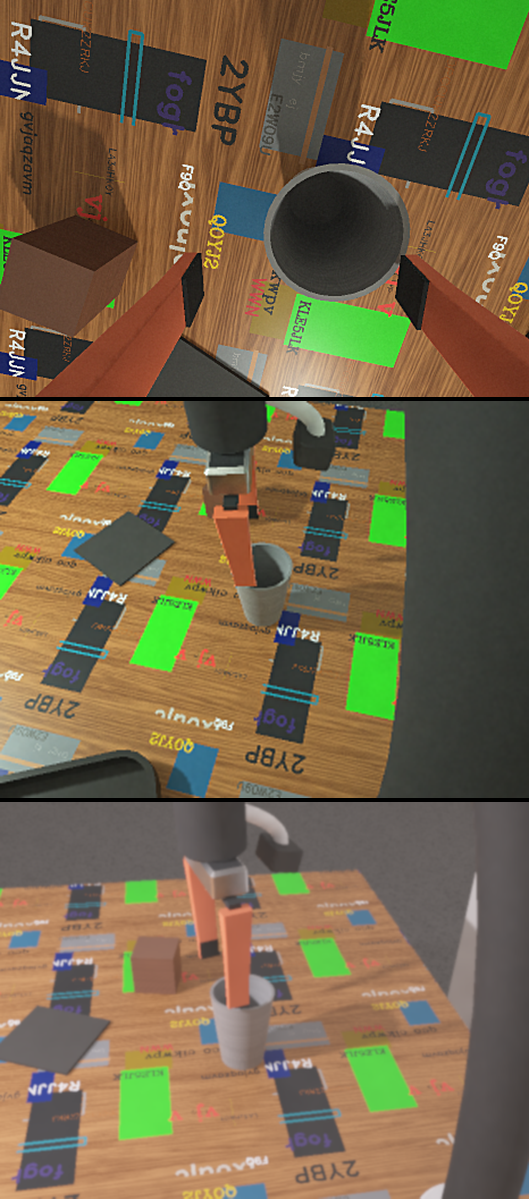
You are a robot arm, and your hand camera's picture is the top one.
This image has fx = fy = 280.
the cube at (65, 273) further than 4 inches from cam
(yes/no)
Yes
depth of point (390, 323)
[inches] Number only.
9.1
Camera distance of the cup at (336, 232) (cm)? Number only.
19.2
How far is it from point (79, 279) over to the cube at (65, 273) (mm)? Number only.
10
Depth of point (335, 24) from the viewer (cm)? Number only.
18.8
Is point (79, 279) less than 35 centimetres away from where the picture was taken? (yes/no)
Yes
